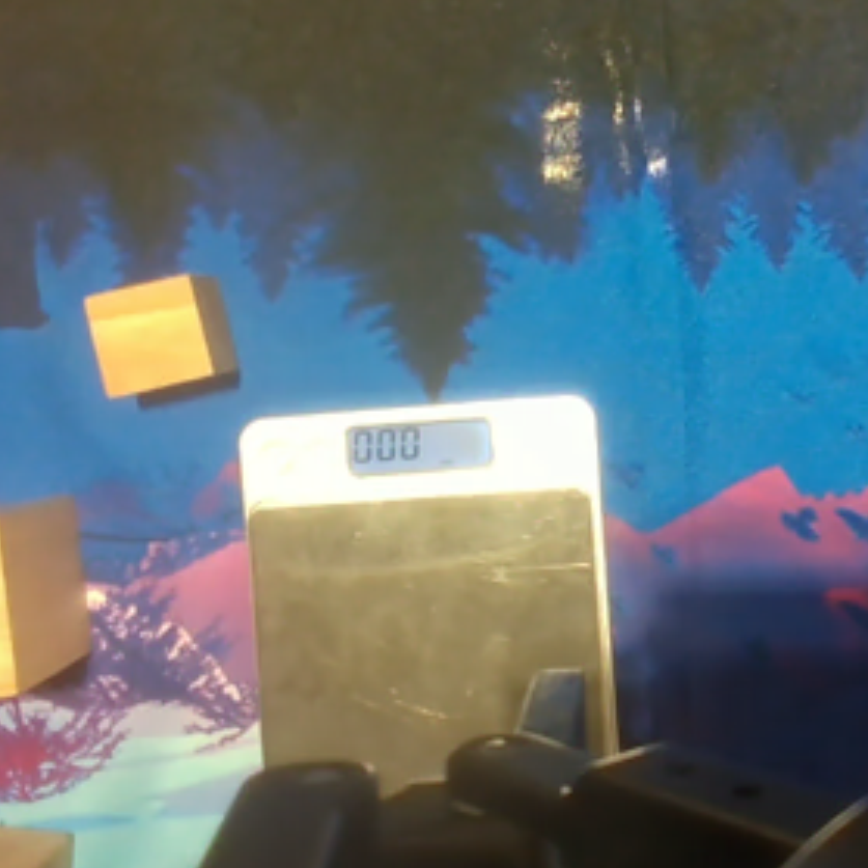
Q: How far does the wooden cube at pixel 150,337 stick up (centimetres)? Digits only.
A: 2.9
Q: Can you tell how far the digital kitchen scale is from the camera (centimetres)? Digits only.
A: 41.5
